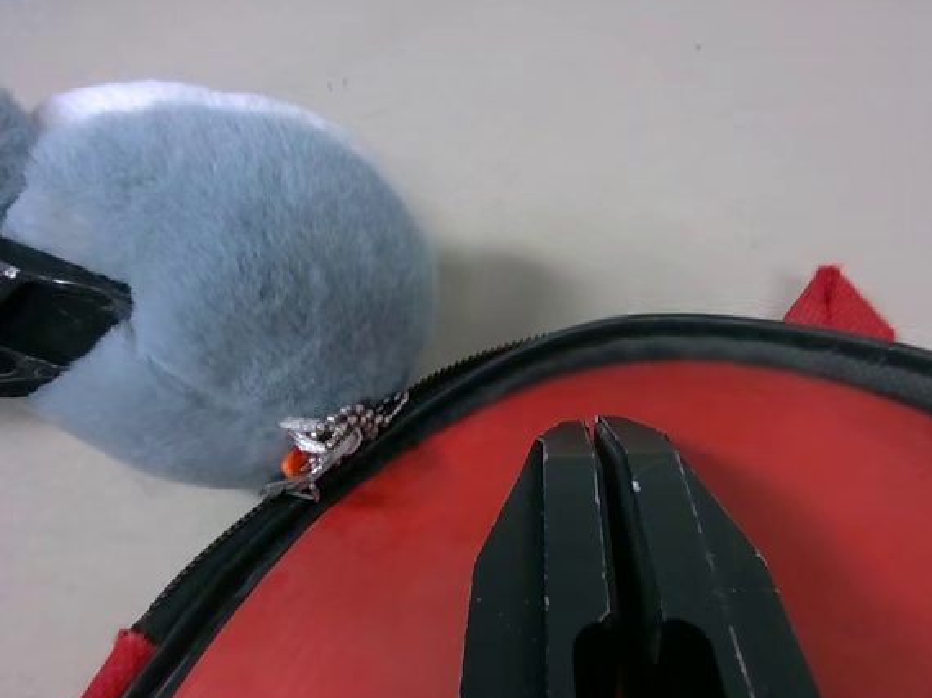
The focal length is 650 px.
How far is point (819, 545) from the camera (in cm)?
9.3
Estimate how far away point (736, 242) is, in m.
0.16
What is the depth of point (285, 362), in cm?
10.9
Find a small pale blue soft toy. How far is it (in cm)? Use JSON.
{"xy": [273, 262], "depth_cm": 10.3}
